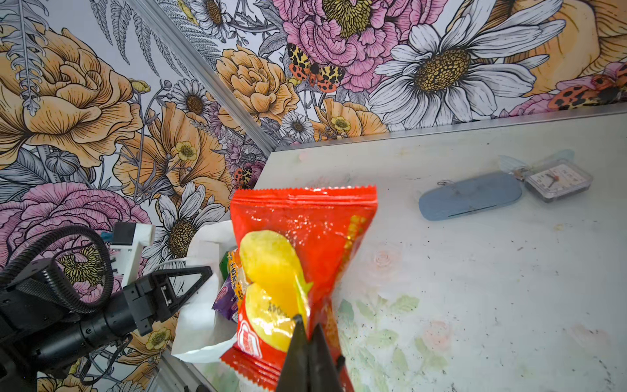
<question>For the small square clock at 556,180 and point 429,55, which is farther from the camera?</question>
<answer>Point 429,55 is more distant.</answer>
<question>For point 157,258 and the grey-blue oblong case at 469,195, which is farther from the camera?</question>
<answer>Point 157,258 is more distant.</answer>
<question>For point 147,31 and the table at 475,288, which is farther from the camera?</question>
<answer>Point 147,31 is more distant.</answer>
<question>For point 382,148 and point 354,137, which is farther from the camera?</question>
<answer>Point 354,137 is more distant.</answer>
